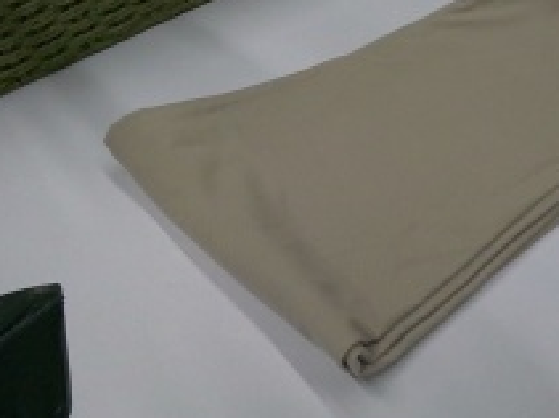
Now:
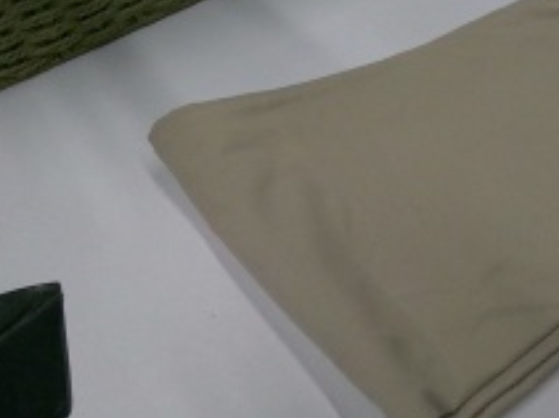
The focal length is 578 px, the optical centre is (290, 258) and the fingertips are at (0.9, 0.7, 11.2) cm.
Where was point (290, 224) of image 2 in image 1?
[233, 201]
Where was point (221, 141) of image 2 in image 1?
[169, 139]
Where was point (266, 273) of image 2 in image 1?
[213, 242]
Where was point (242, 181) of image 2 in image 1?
[190, 170]
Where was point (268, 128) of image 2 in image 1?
[211, 126]
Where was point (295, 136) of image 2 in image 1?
[235, 132]
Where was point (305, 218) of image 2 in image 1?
[246, 195]
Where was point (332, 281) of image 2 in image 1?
[270, 243]
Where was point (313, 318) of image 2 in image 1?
[255, 274]
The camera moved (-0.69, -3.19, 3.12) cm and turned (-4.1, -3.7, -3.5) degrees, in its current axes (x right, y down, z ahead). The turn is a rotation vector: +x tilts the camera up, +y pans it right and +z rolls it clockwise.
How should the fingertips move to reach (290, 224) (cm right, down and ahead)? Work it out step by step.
Same point in image 1: (233, 201)
Lens distortion: small
Without the rotation = (233, 201) rotated by (4.1, 3.7, 3.5) degrees = (275, 157)
Shift in y = 157 − 224 = -67 px
Pixels from centre = 157 − 258 = -101 px
Depth = (focal length × move down − pixels from centre × move ahead) / shift = (578 × (-3.19) − (-101) × 3.12) / (-67) = (-1843.82 − (-315.12)) / (-67) = -1528.7 / (-67) = 22.8 cm
Right of the camera = (x − centre x) × depth / focal length = (290 − 290) × 22.8 / 578 = 0.0 cm
Down from the camera = (y − centre y) × depth / focal length = (224 − 258) × 22.8 / 578 = -1.3 cm
From the fingertips = (right, down, depth) − fingertips = (0.0, -1.3, 22.8) − (0.9, 0.7, 11.2) = (-0.9, -2.0, 11.6) cm
Between the fingers? no
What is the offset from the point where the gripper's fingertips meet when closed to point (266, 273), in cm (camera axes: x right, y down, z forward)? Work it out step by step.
Same point in image 1: (213, 242)
Lens distortion: small
Without the rotation = (213, 242) rotated by (4.1, 3.7, 3.5) degrees = (253, 197)
Shift in y = 197 − 273 = -76 px
Pixels from centre = 197 − 258 = -61 px
Depth = (focal length × move down − pixels from centre × move ahead) / shift = (578 × (-3.19) − (-61) × 3.12) / (-76) = (-1843.82 − (-190.32)) / (-76) = -1653.5 / (-76) = 21.8 cm
Right of the camera = (x − centre x) × depth / focal length = (266 − 290) × 21.8 / 578 = -0.9 cm
Down from the camera = (y − centre y) × depth / focal length = (273 − 258) × 21.8 / 578 = 0.6 cm
From the fingertips = (right, down, depth) − fingertips = (-0.9, 0.6, 21.8) − (0.9, 0.7, 11.2) = (-1.8, -0.1, 10.6) cm
Between the fingers? no
